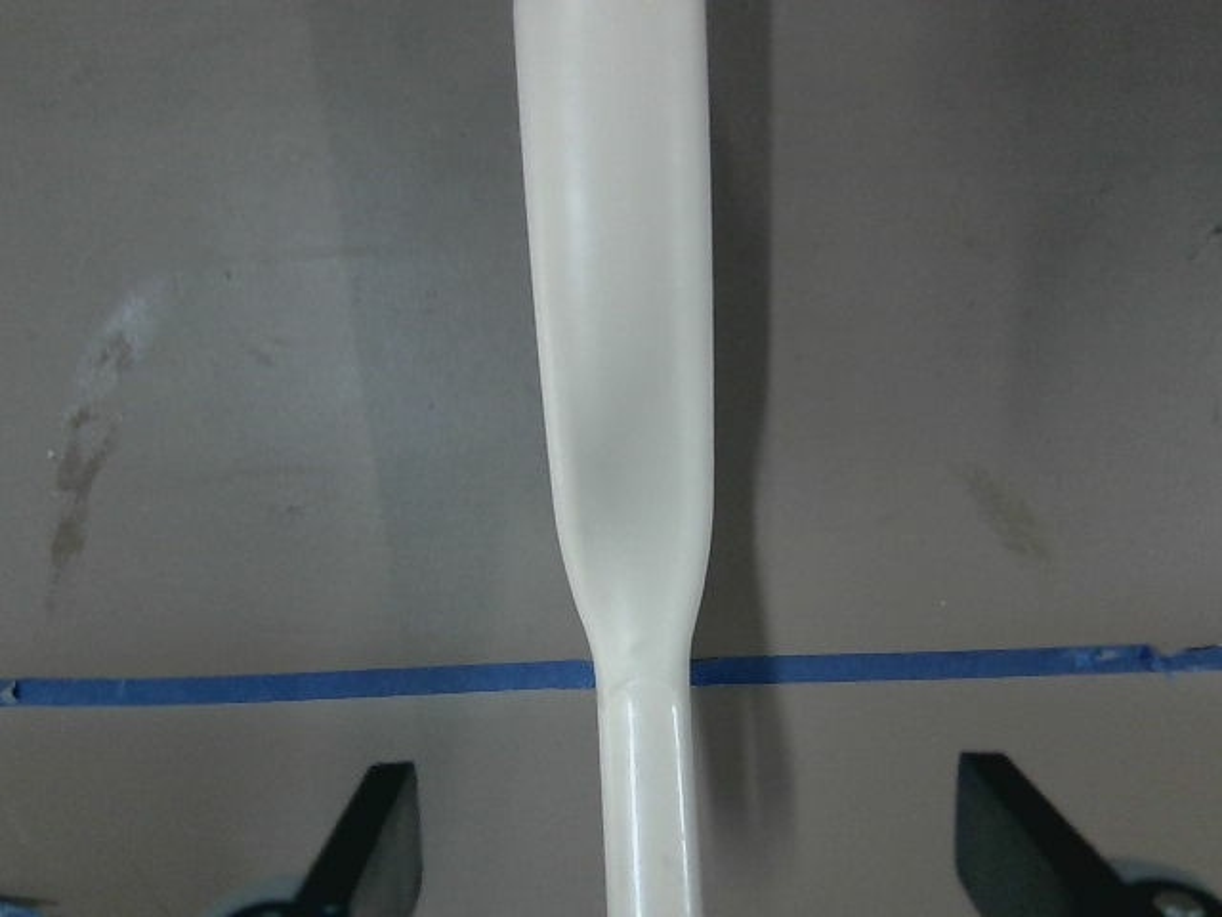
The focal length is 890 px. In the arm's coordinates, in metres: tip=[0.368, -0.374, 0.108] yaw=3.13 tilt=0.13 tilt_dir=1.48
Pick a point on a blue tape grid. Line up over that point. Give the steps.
Blue tape grid: pixel (1058, 660)
Spot straight below the gripper: (664, 622)
Offset right in the picture ≈ 0.130 m
Offset up in the picture ≈ -0.041 m
Picture right, in the arm's axes = (cos(yaw), sin(yaw)) = (cos(3.13), sin(3.13)) = (-1.000, 0.012)
Picture up, in the arm's axes = (-sin(yaw), cos(yaw)) = (-0.012, -1.000)
Move = offset right · picture right + offset up · picture up = 0.130 · (-1.000, 0.012) + (-0.041) · (-0.012, -1.000) = (-0.130, 0.043) m
New position = tip + move = (0.368, -0.374) + (-0.130, 0.043) = (0.238, -0.331) m
Length of the move = √((-0.130)² + 0.043²) = 0.137 m
Lined up to begin with (within 0.02 m)? 0.137 ≥ 0.02, so no
